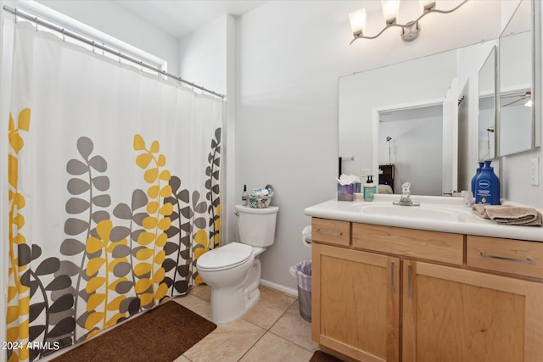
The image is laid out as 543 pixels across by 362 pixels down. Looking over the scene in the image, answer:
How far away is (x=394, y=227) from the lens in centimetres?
102

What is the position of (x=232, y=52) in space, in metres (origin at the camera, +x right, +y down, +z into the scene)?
(-0.40, -1.33, 2.27)

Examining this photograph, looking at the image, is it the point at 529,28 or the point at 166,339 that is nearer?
the point at 529,28

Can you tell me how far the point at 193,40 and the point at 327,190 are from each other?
88.3 inches

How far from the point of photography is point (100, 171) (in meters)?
1.42

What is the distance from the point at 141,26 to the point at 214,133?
1.37 m

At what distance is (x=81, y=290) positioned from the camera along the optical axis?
1347mm

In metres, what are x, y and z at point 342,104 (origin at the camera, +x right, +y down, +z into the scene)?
(0.55, -0.59, 1.71)

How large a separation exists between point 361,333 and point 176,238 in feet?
4.90

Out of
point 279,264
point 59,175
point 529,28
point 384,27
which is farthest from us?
point 279,264

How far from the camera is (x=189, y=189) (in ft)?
6.41

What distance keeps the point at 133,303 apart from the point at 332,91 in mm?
2185

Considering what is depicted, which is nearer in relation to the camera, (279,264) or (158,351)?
(158,351)

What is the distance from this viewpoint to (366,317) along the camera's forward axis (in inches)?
43.2

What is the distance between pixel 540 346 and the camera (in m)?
0.77

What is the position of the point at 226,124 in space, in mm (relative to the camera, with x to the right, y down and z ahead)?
(-463, -580, 2248)

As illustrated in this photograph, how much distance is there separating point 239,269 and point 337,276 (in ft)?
2.34

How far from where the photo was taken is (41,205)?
1.21m

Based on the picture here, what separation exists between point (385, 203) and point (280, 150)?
0.96 m

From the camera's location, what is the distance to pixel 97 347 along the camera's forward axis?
1336 mm

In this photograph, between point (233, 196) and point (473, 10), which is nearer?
point (473, 10)

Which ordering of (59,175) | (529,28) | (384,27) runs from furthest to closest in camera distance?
(384,27), (59,175), (529,28)

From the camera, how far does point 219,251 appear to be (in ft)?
5.73
